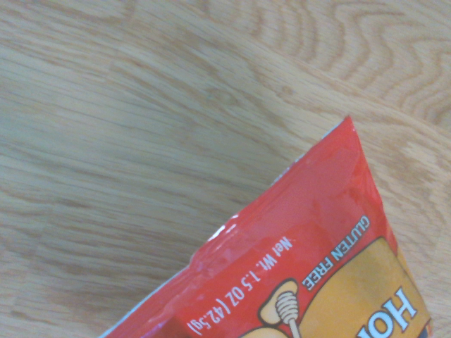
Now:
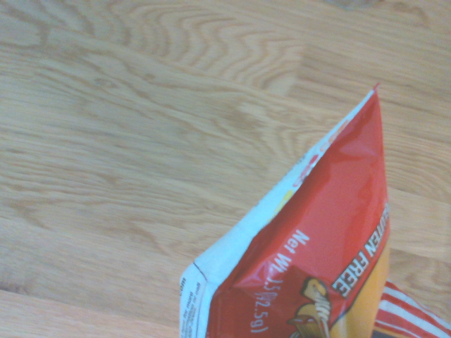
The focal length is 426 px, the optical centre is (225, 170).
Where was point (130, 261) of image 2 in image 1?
out of view
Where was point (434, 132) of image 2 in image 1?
out of view
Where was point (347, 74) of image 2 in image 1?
out of view
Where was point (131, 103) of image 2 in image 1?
[258, 133]
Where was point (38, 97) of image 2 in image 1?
[114, 111]
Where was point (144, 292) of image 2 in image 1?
out of view
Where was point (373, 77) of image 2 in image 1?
out of view
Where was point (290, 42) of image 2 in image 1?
out of view
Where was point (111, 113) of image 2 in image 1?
[229, 147]
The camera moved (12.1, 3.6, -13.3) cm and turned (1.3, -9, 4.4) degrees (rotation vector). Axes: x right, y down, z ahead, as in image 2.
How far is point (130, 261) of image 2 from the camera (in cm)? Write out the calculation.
Same point in image 1: out of view, so can't triangulate
Depth by eye ≈ 32.6 cm
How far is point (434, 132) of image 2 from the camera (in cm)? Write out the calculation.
Same point in image 1: out of view, so can't triangulate
Depth by eye ≈ 38.2 cm
